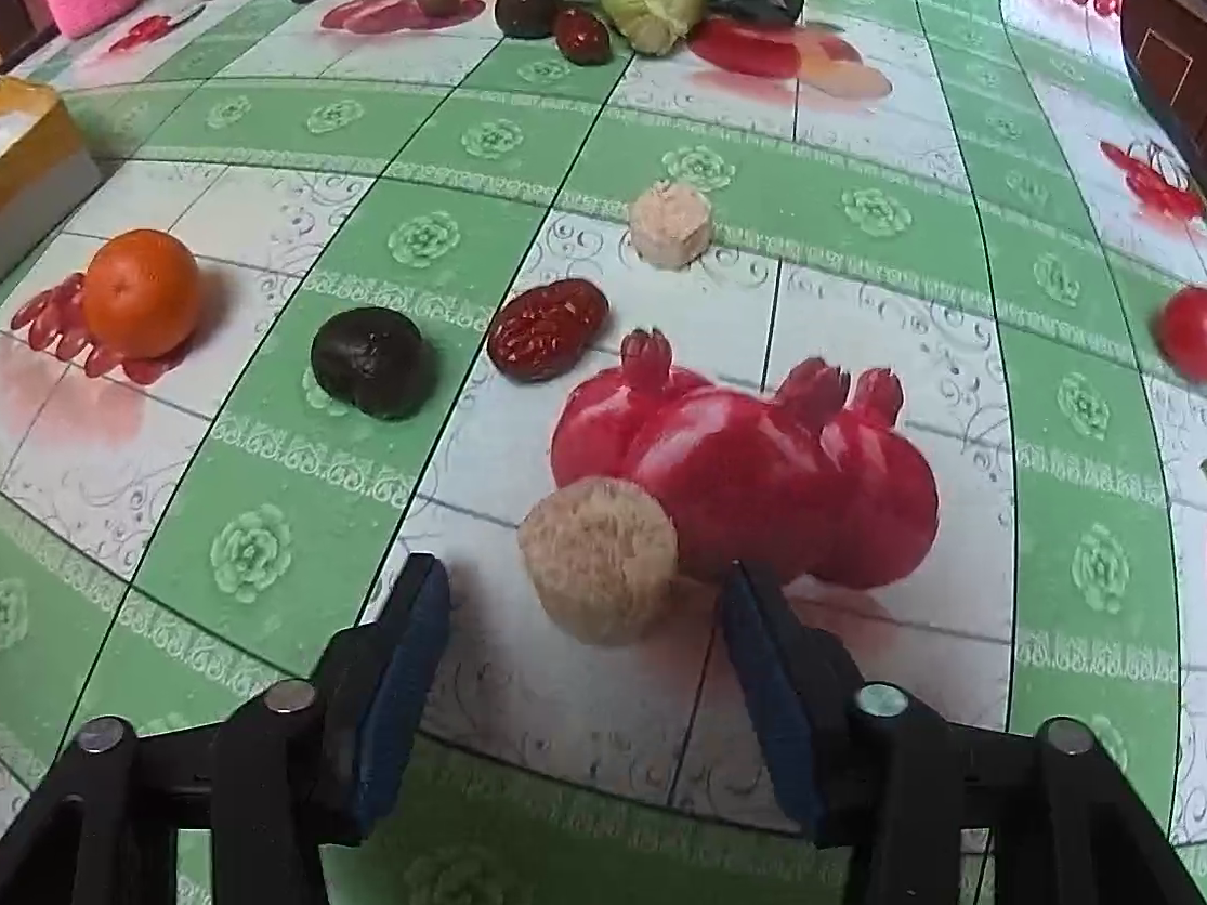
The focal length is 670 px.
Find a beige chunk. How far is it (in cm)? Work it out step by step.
Location: (595, 561)
Endpoints: (567, 486), (642, 636)
Size in the image = √((642 - 567)² + (636 - 486)²) = 168 px
Actual size ≈ 3.1 cm
Distance from the camera = focal length × actual size / size in the image = 670 × 3.1 / 168 = 12.4 cm
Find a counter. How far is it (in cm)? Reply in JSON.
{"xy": [474, 887], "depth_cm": 9.4}
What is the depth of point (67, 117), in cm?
18.3
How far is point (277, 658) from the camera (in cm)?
11.7
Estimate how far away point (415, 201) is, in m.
0.190
